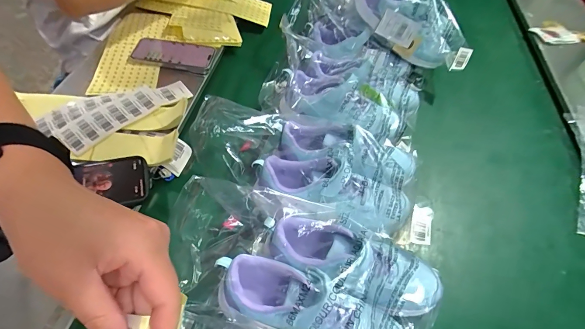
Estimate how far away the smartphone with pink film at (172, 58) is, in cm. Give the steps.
Edges: (134, 48), (211, 61)
Actual size ≈ 16.3 cm
Size in the image = √((211 - 134)² + (61 - 48)²) = 78 px
Focal length ≈ 310 px
Distance from the camera = focal length × actual size / size in the image = 310 × 16.3 / 78 = 64.8 cm
